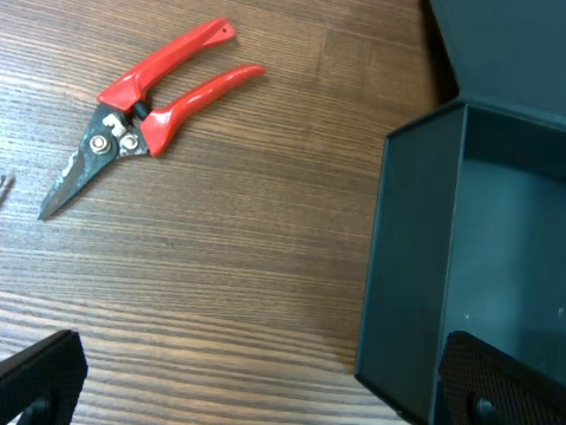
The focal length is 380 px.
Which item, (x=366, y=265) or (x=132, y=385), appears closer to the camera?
(x=132, y=385)

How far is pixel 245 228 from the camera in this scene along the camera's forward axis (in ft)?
0.86

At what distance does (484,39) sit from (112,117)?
243 mm

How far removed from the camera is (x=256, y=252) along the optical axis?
10.37 inches

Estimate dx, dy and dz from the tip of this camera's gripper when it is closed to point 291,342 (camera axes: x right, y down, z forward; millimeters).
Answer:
(11, 57, 171)

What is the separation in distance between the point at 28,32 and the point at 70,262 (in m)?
0.15

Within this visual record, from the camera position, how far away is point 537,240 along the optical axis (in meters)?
0.32

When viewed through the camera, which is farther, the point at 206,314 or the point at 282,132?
the point at 282,132

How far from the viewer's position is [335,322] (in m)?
0.28

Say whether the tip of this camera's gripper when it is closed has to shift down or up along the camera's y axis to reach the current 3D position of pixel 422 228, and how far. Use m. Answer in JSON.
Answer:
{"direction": "up", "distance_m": 0.024}

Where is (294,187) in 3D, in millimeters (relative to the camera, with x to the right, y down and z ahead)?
(8, -18, 273)

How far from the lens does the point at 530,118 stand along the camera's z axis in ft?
0.75

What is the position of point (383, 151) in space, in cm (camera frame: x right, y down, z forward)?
(7.5, -4.6, 29.1)

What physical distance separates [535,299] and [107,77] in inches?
14.35

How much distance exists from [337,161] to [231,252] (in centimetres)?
10.1

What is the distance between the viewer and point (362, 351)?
10.78 inches

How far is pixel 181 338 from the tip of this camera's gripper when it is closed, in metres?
0.17

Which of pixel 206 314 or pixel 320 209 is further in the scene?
pixel 320 209

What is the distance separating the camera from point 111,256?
23.9cm

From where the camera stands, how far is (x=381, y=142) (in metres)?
0.29

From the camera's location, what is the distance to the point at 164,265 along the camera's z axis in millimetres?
247

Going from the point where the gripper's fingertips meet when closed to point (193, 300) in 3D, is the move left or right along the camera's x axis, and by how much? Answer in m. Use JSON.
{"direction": "left", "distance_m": 0.054}

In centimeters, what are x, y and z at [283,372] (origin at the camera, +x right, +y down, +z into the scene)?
(0.0, 11.0, 26.3)

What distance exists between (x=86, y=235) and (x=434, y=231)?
0.21m

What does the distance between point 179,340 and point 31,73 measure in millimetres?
195
